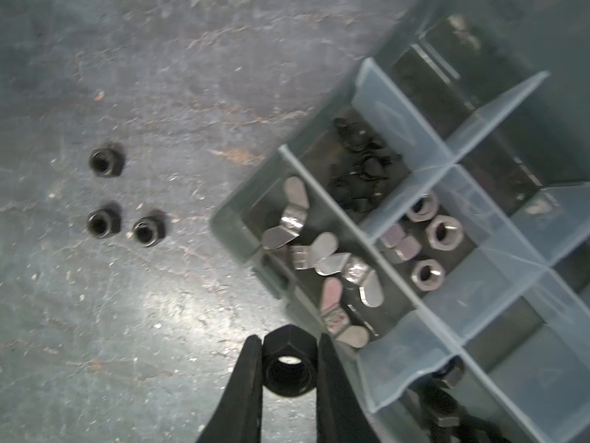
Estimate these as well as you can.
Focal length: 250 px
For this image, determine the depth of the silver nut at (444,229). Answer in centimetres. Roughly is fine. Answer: 19
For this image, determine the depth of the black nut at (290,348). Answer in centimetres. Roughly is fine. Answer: 9
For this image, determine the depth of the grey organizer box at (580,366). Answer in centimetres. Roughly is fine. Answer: 15
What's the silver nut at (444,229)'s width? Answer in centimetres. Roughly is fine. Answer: 3
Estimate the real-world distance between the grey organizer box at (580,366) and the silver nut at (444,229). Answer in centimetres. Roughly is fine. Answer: 10
